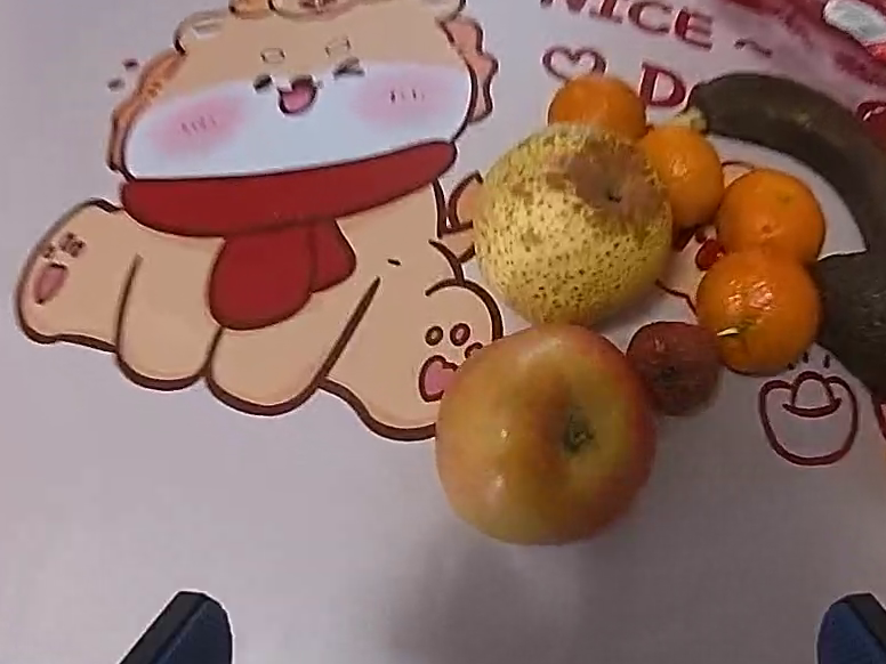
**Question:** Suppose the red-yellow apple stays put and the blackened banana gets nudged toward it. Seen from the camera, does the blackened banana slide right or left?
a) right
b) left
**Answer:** b)

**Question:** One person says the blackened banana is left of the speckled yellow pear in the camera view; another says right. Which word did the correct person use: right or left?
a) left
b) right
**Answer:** b)

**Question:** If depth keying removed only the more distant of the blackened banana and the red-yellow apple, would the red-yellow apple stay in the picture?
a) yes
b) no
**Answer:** a)

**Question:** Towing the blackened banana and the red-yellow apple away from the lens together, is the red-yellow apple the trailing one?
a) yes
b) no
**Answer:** a)

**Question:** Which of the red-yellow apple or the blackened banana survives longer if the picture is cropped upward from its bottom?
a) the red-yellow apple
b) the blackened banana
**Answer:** b)

